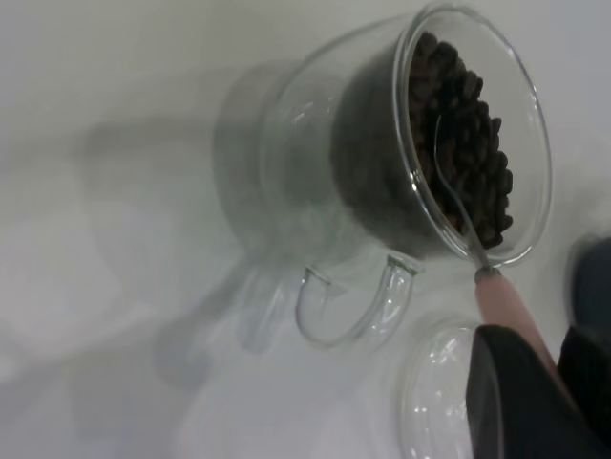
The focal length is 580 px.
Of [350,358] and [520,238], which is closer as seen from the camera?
[520,238]

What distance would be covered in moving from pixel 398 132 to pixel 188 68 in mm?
93

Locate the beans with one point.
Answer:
(458, 133)

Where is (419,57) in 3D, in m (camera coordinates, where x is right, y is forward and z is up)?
(0.034, 0.185, 0.056)

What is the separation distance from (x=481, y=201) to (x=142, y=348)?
0.13 meters

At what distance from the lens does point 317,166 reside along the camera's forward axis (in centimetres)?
24.5

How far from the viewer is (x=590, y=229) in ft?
1.38

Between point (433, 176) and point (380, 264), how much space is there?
0.09 m

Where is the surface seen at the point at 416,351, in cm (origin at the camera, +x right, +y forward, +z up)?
(5.0, 28.2, -5.5)

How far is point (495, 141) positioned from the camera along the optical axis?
0.22m

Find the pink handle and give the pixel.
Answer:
[504,304]

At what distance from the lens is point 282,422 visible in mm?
226

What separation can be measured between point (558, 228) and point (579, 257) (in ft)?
0.10

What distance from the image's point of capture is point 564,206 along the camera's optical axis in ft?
1.31

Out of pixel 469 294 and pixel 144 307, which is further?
pixel 469 294

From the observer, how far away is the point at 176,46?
21.5 centimetres

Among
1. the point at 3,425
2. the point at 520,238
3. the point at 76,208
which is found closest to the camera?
the point at 3,425

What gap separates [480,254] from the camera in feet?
0.59

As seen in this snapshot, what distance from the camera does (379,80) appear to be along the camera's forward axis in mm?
179
